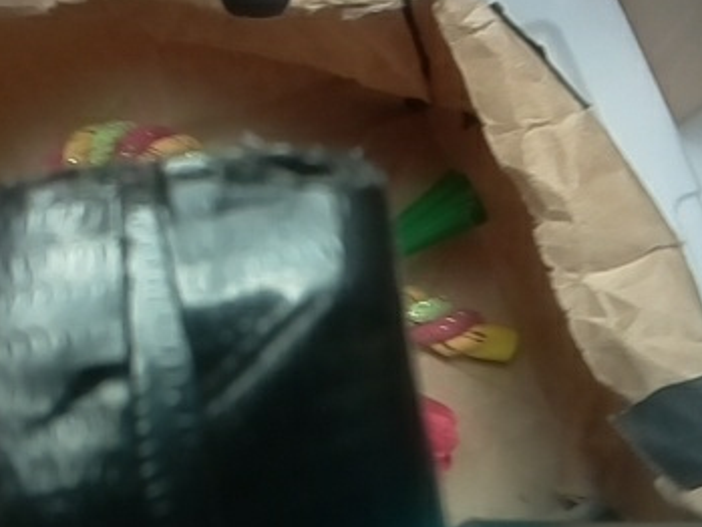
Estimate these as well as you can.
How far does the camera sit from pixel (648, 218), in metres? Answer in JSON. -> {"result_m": 0.141}
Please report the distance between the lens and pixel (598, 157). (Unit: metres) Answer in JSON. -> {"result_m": 0.139}
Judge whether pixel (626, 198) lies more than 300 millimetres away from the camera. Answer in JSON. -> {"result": false}
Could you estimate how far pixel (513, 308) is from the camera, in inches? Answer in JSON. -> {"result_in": 9.4}
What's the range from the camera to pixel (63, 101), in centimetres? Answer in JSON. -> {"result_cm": 20.9}
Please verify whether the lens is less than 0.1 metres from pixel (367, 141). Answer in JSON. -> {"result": false}
